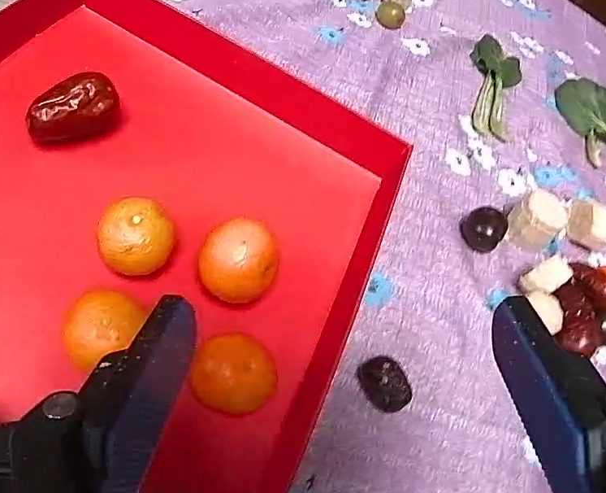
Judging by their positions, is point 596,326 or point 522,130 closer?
point 596,326

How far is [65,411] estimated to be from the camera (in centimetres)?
7.7

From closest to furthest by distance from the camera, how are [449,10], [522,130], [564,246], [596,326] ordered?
1. [596,326]
2. [564,246]
3. [522,130]
4. [449,10]

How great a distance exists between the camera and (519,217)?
0.974 feet

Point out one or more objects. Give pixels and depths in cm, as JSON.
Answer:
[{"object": "small green fruit", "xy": [390, 14], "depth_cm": 39.0}, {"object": "dark date", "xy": [384, 384], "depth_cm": 21.3}, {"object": "red tray", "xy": [226, 142], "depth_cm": 26.8}]

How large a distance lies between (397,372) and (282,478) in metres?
0.08

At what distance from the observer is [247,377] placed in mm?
182

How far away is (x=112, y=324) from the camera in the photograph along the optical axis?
0.556 feet

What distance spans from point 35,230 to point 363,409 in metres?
0.17

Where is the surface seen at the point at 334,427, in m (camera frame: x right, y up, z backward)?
(0.012, -0.080, -0.211)

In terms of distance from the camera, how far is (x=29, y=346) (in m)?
0.18

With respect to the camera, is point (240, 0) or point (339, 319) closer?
point (339, 319)

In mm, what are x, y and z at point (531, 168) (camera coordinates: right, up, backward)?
(176, 56, -353)

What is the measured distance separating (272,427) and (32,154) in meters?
0.17

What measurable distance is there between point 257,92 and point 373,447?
0.20 meters

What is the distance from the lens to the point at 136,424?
3.27 inches

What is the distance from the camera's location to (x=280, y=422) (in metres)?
0.20

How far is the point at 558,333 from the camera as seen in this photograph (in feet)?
0.82
